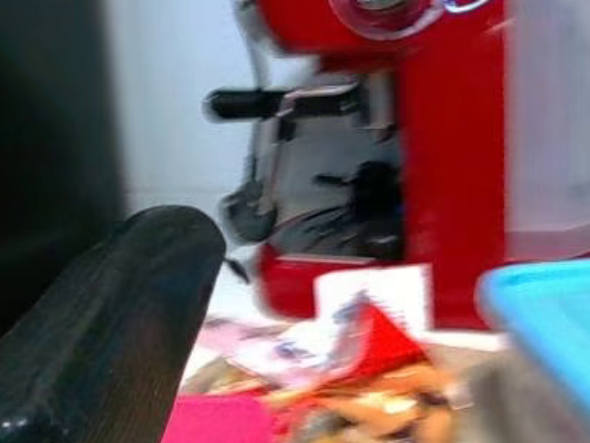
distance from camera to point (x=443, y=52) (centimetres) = 36
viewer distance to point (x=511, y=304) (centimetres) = 22
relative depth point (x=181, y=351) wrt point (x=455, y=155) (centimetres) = -29
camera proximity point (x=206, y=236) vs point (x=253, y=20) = point (x=206, y=236)
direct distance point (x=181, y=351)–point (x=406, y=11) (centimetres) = 32
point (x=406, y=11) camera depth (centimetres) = 36
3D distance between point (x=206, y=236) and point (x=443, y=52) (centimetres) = 30
